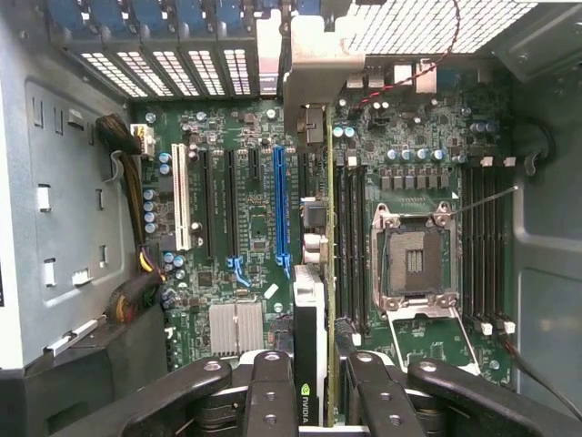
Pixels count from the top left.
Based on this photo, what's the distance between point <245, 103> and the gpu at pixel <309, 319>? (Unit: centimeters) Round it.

Around 23 centimeters, point to point.

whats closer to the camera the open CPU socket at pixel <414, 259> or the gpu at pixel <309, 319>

The gpu.

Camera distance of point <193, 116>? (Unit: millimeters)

Somewhere near 300 millimeters.

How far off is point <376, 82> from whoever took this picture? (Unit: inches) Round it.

Close to 12 inches.

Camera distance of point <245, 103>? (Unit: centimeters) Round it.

The depth is 30 centimeters.

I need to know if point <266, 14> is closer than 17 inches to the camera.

Yes.

